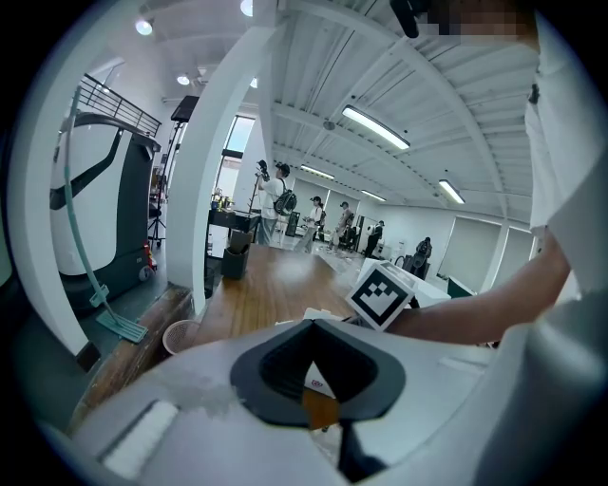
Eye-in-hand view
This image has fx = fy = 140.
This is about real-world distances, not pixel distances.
Distance of the spot at (437,246) relative to the spot at (311,143)?
4.56 meters

Where along the depth axis is the spot at (378,310), counting from the camera?
0.15 meters

Order the spot at (310,193) and the spot at (421,132) by distance to the camera: which is closest?
the spot at (421,132)

What's the front-to-back distance from the spot at (311,143) to the spot at (275,151), relative to the camera?
0.52 meters

Depth estimate for the spot at (437,246), please.
3.38 meters

Find the distance between the spot at (388,214) and the camera.
4.50 meters

How far apart, point to point, are the spot at (388,214) and the spot at (275,151)?
4.15 meters

